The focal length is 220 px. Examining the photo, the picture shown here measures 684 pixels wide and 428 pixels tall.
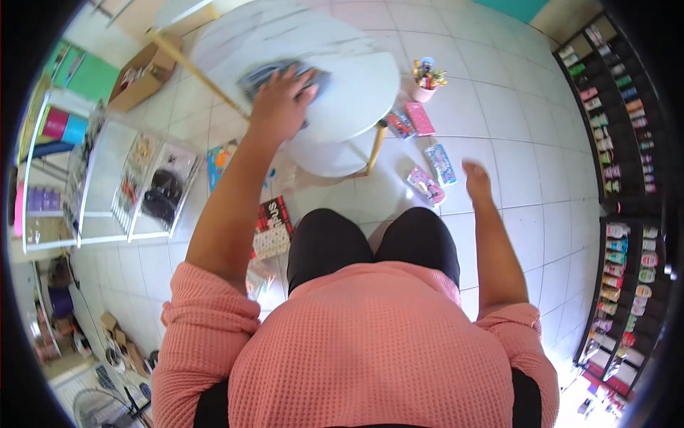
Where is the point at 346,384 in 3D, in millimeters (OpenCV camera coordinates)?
(3, 155, 168)

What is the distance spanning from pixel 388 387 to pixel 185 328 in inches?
8.69

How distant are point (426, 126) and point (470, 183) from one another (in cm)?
39.9

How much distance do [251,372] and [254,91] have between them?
0.433 m

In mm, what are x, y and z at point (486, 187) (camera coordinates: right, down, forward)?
(310, -75, 400)

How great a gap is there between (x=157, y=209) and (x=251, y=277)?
53.4 centimetres

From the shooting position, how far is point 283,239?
2.371ft

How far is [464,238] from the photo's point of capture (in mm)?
753

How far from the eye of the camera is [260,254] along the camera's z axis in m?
0.727

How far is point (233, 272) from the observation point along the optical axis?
291 millimetres

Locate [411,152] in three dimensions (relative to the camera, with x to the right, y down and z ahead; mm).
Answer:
(242, -248, 733)

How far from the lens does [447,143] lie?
759mm

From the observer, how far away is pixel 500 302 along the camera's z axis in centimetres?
32.3

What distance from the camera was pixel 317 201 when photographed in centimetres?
76.7

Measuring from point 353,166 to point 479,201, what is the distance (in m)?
0.380

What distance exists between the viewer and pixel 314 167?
0.676m

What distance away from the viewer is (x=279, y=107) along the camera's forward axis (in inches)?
11.90
